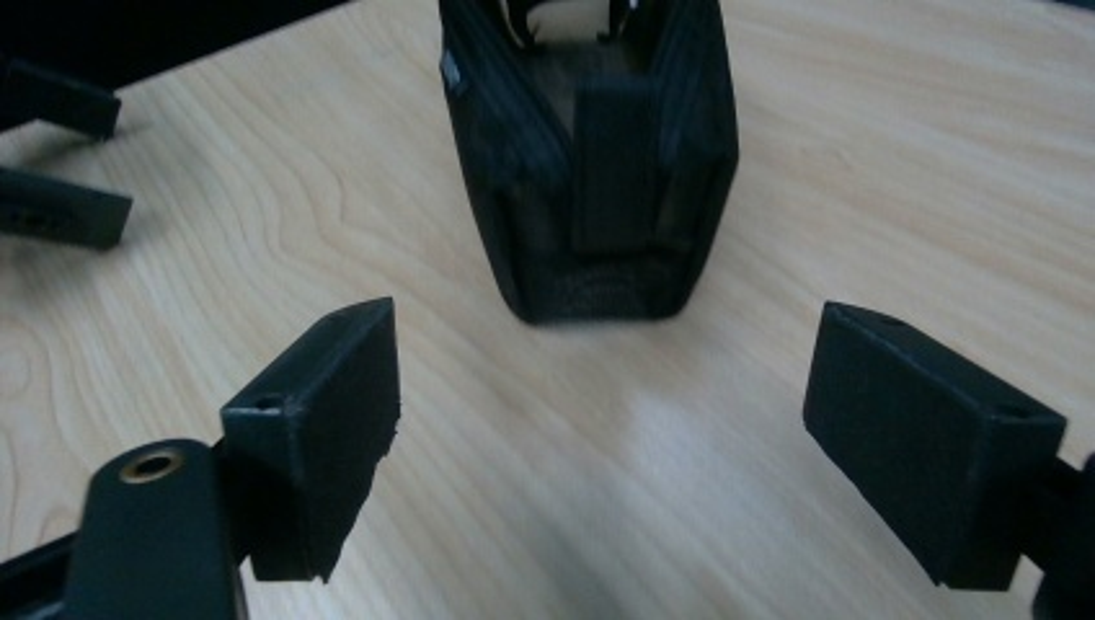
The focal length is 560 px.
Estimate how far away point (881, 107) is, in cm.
24.7
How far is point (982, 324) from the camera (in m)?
0.171
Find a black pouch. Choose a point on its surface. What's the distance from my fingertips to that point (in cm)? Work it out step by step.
Where the fingertips would meet: at (591, 342), depth ≈ 11.2 cm
Black pouch: at (595, 122), depth ≈ 12.2 cm
Ahead = object depth - fingertip depth = 12.2 - 11.2 = 1.0 cm
Right of the fingertips ≈ 0.2 cm
Down from the fingertips ≈ -4.7 cm
Total distance = √(ahead² + right² + down²) = √(1.0² + 0.2² + (-4.7)²) = 4.8 cm
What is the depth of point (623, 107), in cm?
12.0
